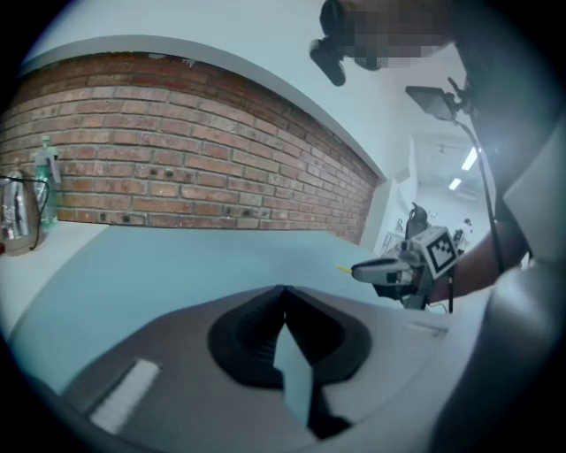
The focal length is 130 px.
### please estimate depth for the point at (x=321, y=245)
Looks like 0.642 metres.

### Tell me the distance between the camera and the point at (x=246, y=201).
Somewhere near 0.580 metres.

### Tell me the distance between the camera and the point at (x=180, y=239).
Somewhere near 0.384 metres.

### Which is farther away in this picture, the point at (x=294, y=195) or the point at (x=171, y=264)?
The point at (x=294, y=195) is the farther one.

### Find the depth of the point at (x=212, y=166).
Close to 0.459 metres.

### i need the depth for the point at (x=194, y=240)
0.406 metres from the camera.

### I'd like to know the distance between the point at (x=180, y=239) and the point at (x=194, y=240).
Looks like 0.045 metres.

